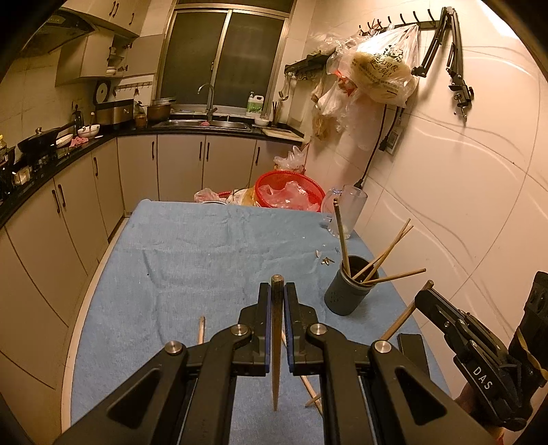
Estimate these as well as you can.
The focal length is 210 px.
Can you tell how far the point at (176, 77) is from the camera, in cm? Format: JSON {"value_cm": 140.9}
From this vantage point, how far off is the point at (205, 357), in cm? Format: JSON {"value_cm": 6.3}
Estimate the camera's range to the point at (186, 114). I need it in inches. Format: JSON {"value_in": 62.1}
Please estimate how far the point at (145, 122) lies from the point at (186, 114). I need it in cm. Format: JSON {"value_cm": 46.7}
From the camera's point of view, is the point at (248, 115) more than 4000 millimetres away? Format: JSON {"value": false}
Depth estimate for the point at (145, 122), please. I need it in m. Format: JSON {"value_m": 1.217}
